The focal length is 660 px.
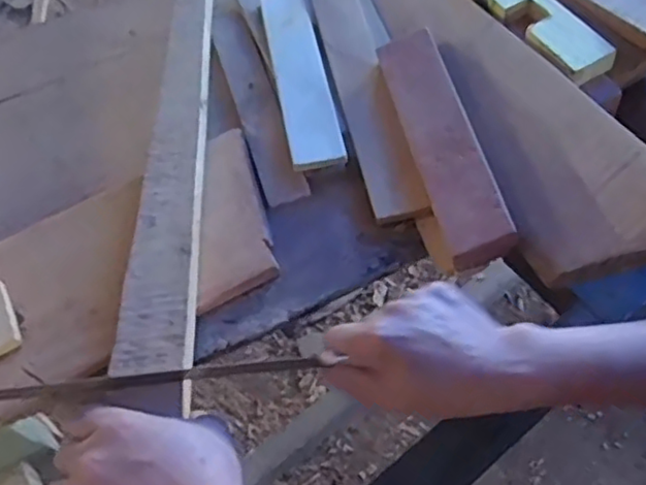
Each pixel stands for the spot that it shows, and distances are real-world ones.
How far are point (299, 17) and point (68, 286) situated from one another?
0.31 meters

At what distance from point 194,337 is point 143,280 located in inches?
2.09

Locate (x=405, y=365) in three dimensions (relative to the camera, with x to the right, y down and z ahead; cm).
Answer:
(5.3, 7.4, 40.7)

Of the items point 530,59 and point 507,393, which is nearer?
point 507,393

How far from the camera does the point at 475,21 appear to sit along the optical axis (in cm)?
56.4

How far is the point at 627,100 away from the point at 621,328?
0.23 m

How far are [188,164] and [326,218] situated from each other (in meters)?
0.11

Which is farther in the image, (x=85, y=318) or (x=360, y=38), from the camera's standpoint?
(x=360, y=38)

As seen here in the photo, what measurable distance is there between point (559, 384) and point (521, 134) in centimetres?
20.2

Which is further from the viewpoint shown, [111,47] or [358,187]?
[111,47]

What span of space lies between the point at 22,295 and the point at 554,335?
0.37 m

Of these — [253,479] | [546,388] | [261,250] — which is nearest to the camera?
[546,388]

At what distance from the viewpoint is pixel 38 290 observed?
514 mm

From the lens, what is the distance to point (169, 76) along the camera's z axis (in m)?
0.57

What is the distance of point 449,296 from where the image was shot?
1.403ft

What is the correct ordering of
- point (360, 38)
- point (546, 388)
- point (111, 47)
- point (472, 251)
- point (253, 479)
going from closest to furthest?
point (546, 388) → point (472, 251) → point (360, 38) → point (111, 47) → point (253, 479)

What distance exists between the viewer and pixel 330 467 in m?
1.09

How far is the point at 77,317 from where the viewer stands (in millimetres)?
501

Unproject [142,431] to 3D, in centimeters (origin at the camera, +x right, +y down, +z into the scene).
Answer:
(-9.9, 10.6, 40.5)

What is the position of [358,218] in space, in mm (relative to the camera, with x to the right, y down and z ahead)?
(31, -20, 522)

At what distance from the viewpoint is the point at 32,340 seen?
497mm

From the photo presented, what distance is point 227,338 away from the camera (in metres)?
0.49

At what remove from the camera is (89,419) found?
1.381ft
